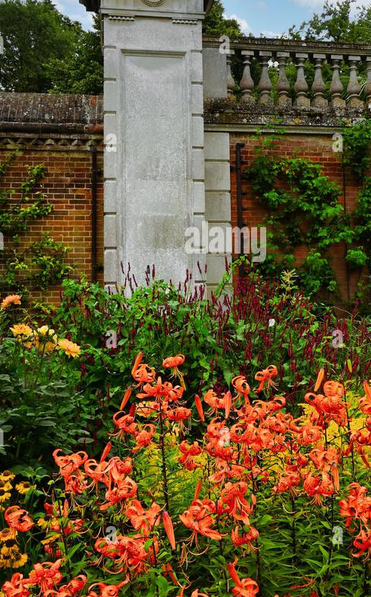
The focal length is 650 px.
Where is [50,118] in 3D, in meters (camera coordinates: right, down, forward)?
(-1.52, -2.05, 7.48)

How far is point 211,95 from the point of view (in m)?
7.49

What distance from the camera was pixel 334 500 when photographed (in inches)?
83.4

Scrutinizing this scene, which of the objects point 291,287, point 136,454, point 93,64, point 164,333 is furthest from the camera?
point 93,64

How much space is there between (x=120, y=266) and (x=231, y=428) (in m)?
4.41

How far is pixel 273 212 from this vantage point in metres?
7.66

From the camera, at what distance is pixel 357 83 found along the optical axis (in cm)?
802

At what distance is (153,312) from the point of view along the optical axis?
15.2 ft

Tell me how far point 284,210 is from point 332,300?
3.92 ft

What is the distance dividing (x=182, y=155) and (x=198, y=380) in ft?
10.0

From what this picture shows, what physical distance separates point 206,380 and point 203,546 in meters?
2.22

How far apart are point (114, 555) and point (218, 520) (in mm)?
369

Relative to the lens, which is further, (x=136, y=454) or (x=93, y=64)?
(x=93, y=64)

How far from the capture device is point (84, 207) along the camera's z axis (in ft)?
24.3

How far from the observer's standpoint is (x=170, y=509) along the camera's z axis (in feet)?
7.52

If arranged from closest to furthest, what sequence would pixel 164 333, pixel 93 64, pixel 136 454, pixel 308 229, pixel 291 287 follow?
pixel 136 454
pixel 164 333
pixel 291 287
pixel 308 229
pixel 93 64

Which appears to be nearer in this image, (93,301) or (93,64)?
(93,301)

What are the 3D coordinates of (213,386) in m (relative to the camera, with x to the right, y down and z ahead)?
(0.19, 0.58, 4.38)

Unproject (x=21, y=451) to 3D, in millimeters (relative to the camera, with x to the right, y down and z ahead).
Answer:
(-797, 745, 3279)

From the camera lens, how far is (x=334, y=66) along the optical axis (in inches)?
317

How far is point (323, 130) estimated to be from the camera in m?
7.82

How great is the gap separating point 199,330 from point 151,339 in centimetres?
33

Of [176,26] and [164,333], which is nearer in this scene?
[164,333]
